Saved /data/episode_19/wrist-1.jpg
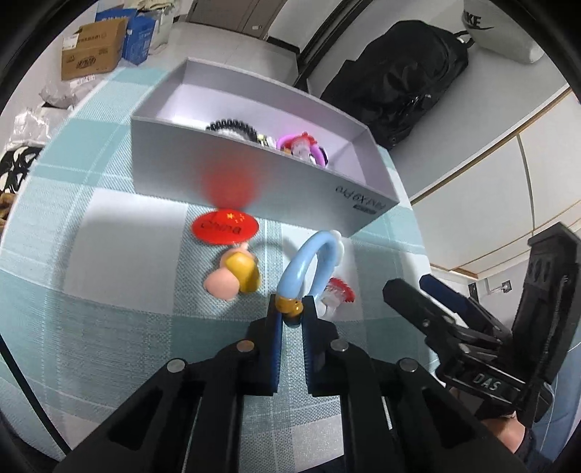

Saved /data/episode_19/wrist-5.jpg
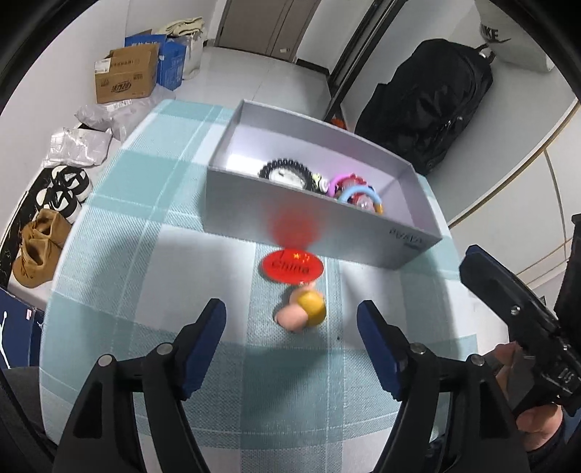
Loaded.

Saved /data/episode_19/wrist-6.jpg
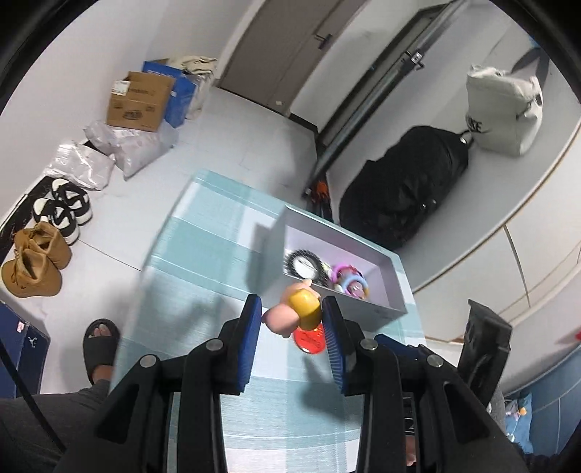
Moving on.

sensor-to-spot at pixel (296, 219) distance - 26 centimeters
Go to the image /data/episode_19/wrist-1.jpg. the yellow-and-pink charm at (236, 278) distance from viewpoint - 12 centimeters
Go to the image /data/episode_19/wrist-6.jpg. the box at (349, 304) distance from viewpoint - 22 centimeters
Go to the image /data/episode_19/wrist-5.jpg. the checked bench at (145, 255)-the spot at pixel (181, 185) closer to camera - the checked bench at (145, 255)
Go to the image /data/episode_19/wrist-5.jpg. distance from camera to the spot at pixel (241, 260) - 16 centimeters
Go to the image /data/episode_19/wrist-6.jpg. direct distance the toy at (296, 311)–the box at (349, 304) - 13 centimeters
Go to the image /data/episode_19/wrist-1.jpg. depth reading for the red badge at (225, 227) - 13 centimeters
